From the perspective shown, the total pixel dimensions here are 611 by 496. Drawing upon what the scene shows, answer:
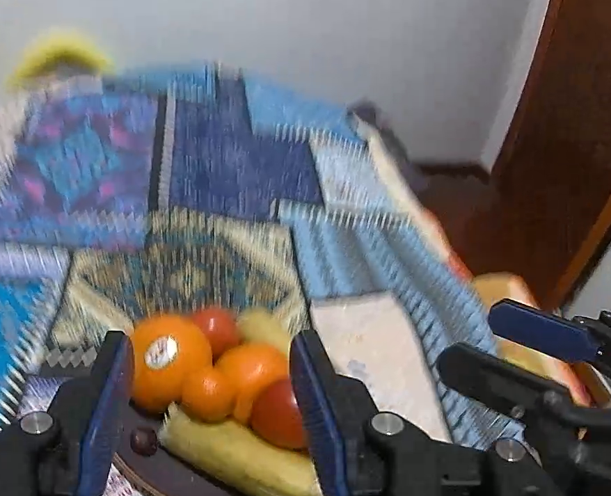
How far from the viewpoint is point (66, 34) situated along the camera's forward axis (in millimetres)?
1030

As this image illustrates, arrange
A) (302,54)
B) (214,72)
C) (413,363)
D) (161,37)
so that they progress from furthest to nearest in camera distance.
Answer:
(302,54)
(161,37)
(214,72)
(413,363)

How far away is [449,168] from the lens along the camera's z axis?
7.262 ft

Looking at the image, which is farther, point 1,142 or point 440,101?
point 440,101

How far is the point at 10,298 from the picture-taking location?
31.4 centimetres

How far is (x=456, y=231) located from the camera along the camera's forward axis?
6.191 ft

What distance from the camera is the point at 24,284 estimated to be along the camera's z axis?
331 millimetres

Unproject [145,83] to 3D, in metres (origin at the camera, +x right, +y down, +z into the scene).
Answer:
(-0.233, -0.249, 0.576)

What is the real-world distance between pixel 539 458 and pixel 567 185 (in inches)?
82.81

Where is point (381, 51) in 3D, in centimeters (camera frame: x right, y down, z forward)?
(33.5, -77.2, 157.7)

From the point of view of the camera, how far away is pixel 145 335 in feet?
0.851

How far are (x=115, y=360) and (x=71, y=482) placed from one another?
1.62 inches

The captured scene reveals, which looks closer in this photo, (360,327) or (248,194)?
(360,327)

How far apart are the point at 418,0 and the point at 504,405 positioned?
1754 millimetres

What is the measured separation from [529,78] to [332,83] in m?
1.158

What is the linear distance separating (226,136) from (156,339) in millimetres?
371

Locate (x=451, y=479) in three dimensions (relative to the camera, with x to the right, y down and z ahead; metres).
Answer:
(0.032, 0.047, 0.075)

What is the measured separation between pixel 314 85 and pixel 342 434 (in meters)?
1.608

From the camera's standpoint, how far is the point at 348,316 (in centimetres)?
41.0

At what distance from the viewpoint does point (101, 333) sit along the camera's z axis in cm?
30.6

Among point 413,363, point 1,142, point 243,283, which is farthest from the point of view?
point 1,142

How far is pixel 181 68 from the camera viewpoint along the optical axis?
2.140 feet
